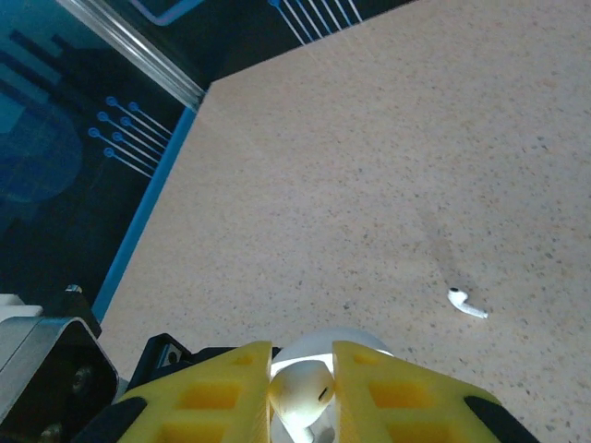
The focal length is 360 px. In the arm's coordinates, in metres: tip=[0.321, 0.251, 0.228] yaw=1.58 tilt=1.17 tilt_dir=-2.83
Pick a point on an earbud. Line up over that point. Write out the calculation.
Earbud: at (456, 295)
Going straight down, the gripper lands at: (302, 359)
Offset right in the image ≈ 0.005 m
Offset up in the image ≈ 0.089 m
Image right, in the arm's axes = (cos(yaw), sin(yaw)) = (cos(1.58), sin(1.58)) = (-0.009, 1.000)
Image up, in the arm's axes = (-sin(yaw), cos(yaw)) = (-1.000, -0.009)
Move = offset right × image right + offset up × image up = 0.005 × (-0.009, 1.000) + 0.089 × (-1.000, -0.009) = (-0.089, 0.004) m
Goal = tip + move = (0.321, 0.251) + (-0.089, 0.004) = (0.232, 0.255) m
Length of the move = √((-0.089)² + 0.004²) = 0.089 m
Lined up before moving (within 0.02 m)? 0.089 ≥ 0.02, so no
